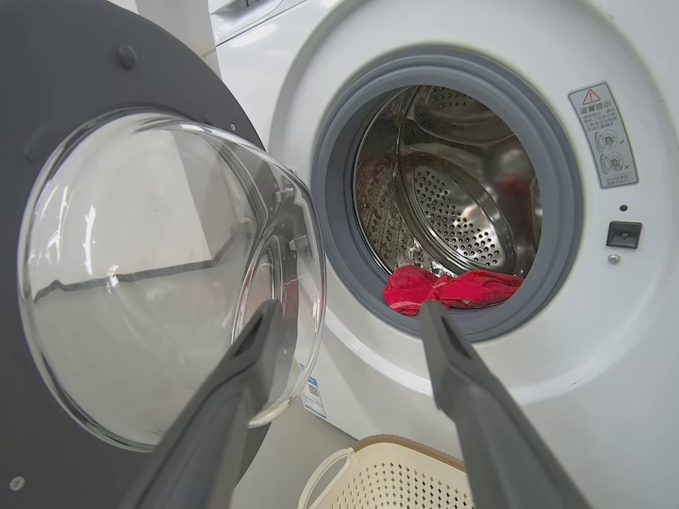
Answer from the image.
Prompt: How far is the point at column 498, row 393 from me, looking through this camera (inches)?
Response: Depth: 2.7 inches.

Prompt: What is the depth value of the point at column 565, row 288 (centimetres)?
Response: Estimated at 32.8 centimetres.

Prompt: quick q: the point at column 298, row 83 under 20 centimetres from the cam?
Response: No.

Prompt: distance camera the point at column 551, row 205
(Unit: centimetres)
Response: About 31.0 centimetres from the camera.

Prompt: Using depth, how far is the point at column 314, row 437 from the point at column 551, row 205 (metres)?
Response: I get 0.629 metres.

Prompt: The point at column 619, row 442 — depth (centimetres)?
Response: Close to 31.8 centimetres.

